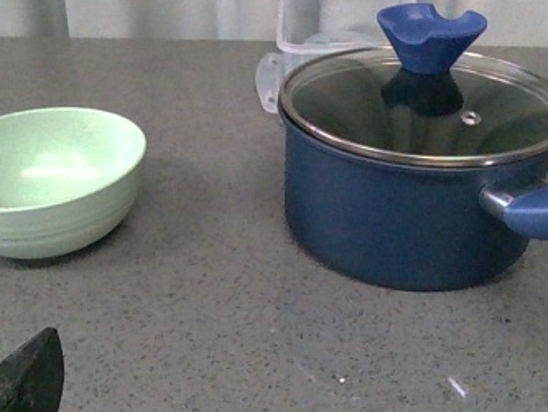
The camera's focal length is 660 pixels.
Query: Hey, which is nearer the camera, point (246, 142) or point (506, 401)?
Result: point (506, 401)
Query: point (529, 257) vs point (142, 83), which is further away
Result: point (142, 83)
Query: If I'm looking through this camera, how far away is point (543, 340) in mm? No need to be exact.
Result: 341 millimeters
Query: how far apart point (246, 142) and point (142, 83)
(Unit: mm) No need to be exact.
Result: 172 millimeters
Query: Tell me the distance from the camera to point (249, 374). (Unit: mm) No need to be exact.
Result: 320 millimeters
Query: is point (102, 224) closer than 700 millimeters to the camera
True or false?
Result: true
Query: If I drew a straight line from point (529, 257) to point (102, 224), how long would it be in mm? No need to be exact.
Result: 257 millimeters
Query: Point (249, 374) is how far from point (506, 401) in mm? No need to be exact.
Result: 121 millimeters
